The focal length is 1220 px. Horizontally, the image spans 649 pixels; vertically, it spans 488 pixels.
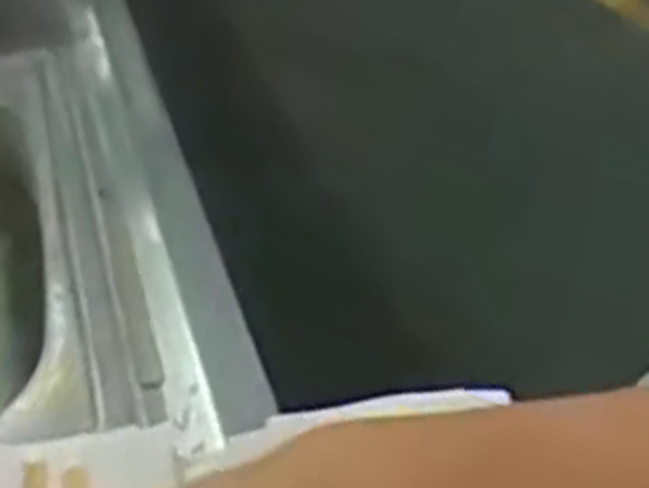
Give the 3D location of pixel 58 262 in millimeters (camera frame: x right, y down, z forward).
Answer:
(-136, 10, 620)

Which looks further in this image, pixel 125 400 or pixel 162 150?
pixel 162 150

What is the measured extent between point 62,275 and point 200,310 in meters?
0.077

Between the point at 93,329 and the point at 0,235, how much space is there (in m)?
0.279

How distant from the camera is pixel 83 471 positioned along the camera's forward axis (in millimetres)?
471

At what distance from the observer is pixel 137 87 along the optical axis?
0.809m

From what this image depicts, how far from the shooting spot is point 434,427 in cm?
29.5

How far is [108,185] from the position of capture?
2.255ft

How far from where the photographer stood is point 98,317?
56.7 centimetres

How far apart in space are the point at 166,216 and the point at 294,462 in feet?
1.270

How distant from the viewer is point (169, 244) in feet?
2.114

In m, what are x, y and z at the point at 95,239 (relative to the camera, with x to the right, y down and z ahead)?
(-0.119, -0.002, 0.630)

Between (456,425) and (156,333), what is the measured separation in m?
0.284

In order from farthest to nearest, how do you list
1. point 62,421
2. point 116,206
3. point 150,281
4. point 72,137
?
point 72,137
point 116,206
point 150,281
point 62,421

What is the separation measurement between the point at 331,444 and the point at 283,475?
0.014m

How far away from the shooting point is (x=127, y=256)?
624 mm

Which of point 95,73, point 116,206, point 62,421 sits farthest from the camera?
point 95,73

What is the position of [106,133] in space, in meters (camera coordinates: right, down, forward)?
(-0.136, -0.069, 0.753)

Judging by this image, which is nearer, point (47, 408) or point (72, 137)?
point (47, 408)

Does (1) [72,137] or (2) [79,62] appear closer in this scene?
(1) [72,137]

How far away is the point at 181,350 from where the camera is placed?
543mm

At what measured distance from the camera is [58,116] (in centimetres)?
77.2

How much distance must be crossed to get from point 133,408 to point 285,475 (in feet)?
0.757
